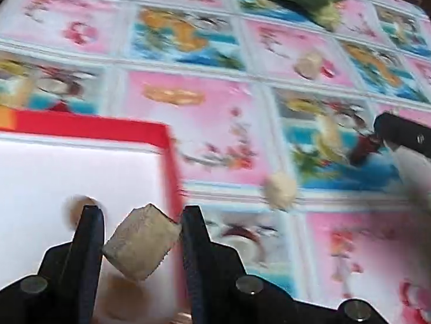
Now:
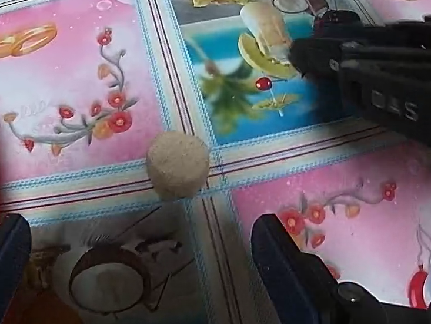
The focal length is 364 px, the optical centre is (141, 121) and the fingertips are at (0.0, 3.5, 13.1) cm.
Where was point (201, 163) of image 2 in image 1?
[297, 192]
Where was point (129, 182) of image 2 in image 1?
[251, 196]
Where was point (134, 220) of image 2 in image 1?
[254, 216]
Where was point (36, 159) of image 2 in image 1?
[193, 170]
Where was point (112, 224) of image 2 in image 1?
[241, 216]
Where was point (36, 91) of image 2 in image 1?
[190, 130]
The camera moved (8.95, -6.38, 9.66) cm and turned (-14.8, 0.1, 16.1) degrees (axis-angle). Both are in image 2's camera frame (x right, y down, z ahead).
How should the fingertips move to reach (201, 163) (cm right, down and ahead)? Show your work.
Same point in image 1: (297, 192)
Lens distortion: noticeable, but triangulation still works here
Without the rotation = (297, 192) rotated by (14.8, -0.1, -16.1) degrees = (296, 53)
Disparity in y = 53 - 163 = -110 px
Pixels from centre = 53 - 121 = -68 px
Depth = (focal length × move down - pixels from centre × move ahead) / disparity = (364 × (-6.38) - (-68) × 9.66) / (-110) = (-2322.32 - (-656.88)) / (-110) = -1665.44 / (-110) = 15.1 cm
Right of the camera = (x - centre x) × depth / focal length = (201 - 141) × 15.1 / 364 = 2.5 cm
Down from the camera = (y - centre y) × depth / focal length = (163 - 121) × 15.1 / 364 = 1.7 cm
Offset = (right, down, depth) - fingertips = (2.5, 1.7, 15.1) - (0.0, 3.5, 13.1) = (2.5, -1.8, 2.0) cm
Would closing now pinch that exact spot? no
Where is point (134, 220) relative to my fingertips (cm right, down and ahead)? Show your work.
Same point in image 1: (254, 216)
Lens distortion: noticeable, but triangulation still works here
Without the rotation = (254, 216) rotated by (14.8, -0.1, -16.1) degrees = (259, 87)
Disparity in y = 87 - 220 = -133 px
Pixels from centre = 87 - 121 = -34 px
Depth = (focal length × move down - pixels from centre × move ahead) / disparity = (364 × (-6.38) - (-34) × 9.66) / (-133) = (-2322.32 - (-328.44)) / (-133) = -1993.88 / (-133) = 15.0 cm
Right of the camera = (x - centre x) × depth / focal length = (134 - 141) × 15.0 / 364 = -0.3 cm
Down from the camera = (y - centre y) × depth / focal length = (220 - 121) × 15.0 / 364 = 4.1 cm
Offset = (right, down, depth) - fingertips = (-0.3, 4.1, 15.0) - (0.0, 3.5, 13.1) = (-0.3, 0.6, 1.9) cm
Would closing now pinch that exact spot? no
